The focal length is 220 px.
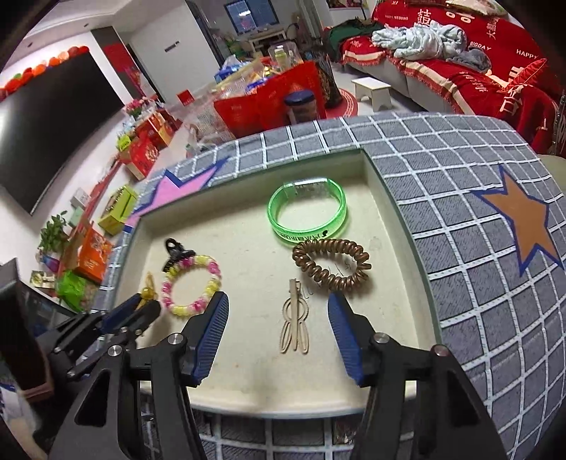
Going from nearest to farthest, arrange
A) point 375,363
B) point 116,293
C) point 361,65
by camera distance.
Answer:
point 375,363 → point 116,293 → point 361,65

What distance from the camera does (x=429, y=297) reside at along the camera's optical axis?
0.10 meters

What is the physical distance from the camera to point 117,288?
198 mm

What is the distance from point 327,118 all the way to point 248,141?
48.6 cm

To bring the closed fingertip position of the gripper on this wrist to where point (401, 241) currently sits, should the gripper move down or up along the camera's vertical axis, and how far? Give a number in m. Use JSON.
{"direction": "up", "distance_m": 0.037}

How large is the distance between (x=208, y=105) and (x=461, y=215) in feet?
2.28

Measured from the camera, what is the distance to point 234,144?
32.9 centimetres

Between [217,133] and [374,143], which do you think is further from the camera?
[217,133]

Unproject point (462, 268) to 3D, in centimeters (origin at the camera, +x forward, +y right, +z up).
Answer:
(13.0, 15.3, -2.2)

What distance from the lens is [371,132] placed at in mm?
252

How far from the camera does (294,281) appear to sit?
0.16m

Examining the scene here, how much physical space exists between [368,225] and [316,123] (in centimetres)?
20.2

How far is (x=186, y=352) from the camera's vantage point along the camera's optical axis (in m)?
0.07

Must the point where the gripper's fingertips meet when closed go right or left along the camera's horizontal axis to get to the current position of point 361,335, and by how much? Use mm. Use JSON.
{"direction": "right", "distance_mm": 33}

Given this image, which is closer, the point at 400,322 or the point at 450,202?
the point at 400,322

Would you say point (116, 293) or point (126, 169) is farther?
point (126, 169)

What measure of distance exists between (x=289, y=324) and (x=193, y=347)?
0.09 metres

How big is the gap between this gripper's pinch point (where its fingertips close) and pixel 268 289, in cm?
4.6

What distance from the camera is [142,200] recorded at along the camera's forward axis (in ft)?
1.13

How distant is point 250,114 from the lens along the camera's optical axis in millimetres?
546

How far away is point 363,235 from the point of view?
0.576ft

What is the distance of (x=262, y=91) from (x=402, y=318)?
604 mm

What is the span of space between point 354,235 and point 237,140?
0.848 feet

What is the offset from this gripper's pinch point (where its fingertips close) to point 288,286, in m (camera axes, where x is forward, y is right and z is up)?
(0.041, 0.008, 0.002)

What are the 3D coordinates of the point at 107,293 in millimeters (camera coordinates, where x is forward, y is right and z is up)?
(247, -256, -78)

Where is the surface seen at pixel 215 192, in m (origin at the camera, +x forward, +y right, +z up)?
(0.227, -0.066, 0.054)

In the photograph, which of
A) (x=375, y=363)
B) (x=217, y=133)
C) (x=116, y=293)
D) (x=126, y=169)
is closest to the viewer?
(x=375, y=363)
